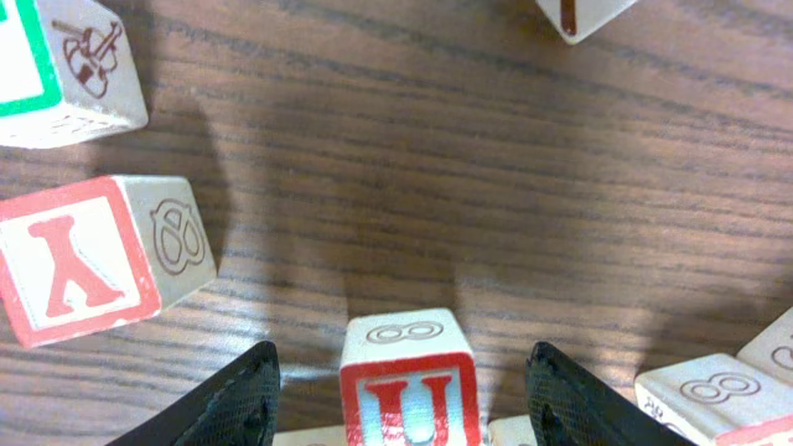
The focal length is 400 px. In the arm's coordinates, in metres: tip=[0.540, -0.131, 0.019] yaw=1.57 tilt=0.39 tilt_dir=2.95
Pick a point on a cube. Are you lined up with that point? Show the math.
Cube: at (105, 254)
Going straight down, the gripper lands at: (395, 366)
Offset right in the picture ≈ -0.060 m
Offset up in the picture ≈ 0.028 m
Picture right, in the arm's axes = (cos(yaw), sin(yaw)) = (cos(1.57), sin(1.57)) = (0.001, 1.000)
Picture up, in the arm's axes = (-sin(yaw), cos(yaw)) = (-1.000, 0.001)
Move = offset right · picture right + offset up · picture up = -0.060 · (0.001, 1.000) + 0.028 · (-1.000, 0.001) = (-0.028, -0.060) m
Target = tip + move = (0.540, -0.131) + (-0.028, -0.060) = (0.512, -0.191) m
Distance to move = √((-0.028)² + (-0.060)²) = 0.066 m
Lined up (within 0.02 m)? 0.066 ≥ 0.02, so no
